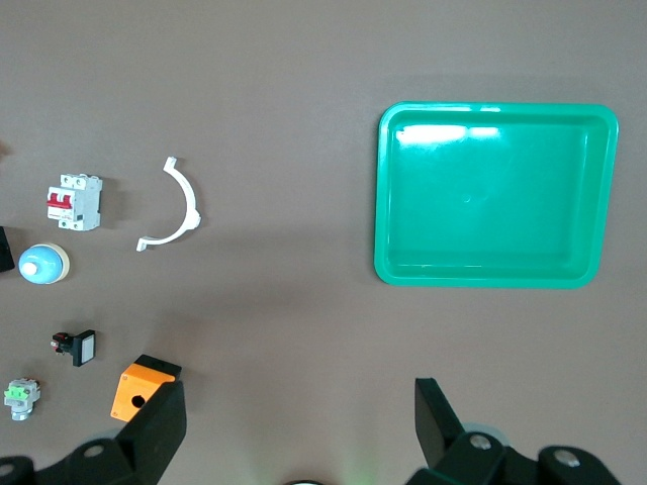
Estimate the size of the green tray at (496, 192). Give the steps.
Actual span ≈ 33.3 cm
Opposite edges: (376, 192), (608, 197)
Apparent span = sqrt((608 - 376)^2 + (197 - 192)^2) = 232 px
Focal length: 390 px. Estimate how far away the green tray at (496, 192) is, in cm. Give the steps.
Distance from the camera = focal length * actual span / apparent span = 390 * 33.3 / 232 = 56.0 cm
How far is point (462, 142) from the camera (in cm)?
57.1
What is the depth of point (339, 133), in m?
0.574
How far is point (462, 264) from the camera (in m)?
0.605
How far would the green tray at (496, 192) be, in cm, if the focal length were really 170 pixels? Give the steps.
Distance from the camera = focal length * actual span / apparent span = 170 * 33.3 / 232 = 24.4 cm
